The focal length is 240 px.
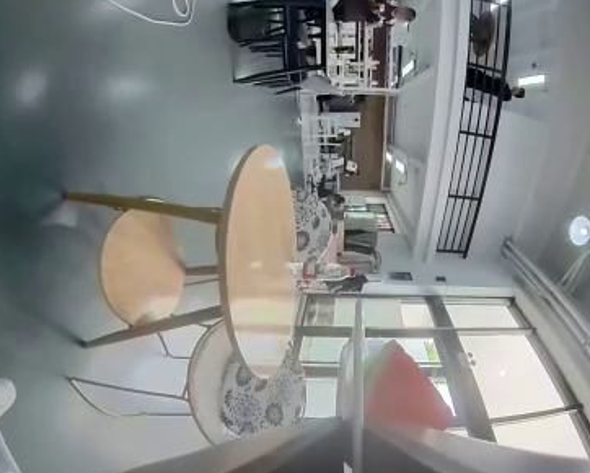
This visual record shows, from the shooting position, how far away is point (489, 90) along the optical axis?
3395 millimetres

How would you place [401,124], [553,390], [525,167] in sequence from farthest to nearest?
[401,124] > [525,167] > [553,390]

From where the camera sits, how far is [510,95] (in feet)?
10.936

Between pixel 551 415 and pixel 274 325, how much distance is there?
3.871 meters

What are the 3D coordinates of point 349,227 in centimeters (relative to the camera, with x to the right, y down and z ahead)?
(111.6, -20.8, 510.2)

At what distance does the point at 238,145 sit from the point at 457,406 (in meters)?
3.578

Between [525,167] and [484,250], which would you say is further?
[484,250]

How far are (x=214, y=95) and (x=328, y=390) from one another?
323.5 centimetres

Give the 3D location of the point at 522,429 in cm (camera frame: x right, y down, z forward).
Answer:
(264.1, 219.0, 151.5)

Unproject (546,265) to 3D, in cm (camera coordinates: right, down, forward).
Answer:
(518.8, 28.2, 351.3)

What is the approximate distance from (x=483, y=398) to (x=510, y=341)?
1382mm

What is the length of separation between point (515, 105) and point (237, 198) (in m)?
5.573

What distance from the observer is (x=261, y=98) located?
2541 mm

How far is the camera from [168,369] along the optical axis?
111.7cm

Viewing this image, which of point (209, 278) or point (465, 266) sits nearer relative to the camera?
point (209, 278)

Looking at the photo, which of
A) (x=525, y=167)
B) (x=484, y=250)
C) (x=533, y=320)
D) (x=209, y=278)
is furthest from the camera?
(x=484, y=250)

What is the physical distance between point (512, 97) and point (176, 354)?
598.1 cm

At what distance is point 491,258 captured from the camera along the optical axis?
4194 millimetres

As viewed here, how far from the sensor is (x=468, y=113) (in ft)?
11.881

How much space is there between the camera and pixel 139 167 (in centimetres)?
104.6

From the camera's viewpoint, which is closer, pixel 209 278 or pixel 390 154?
pixel 209 278

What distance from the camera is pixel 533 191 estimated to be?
141.38 inches

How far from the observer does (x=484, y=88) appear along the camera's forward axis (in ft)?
11.203
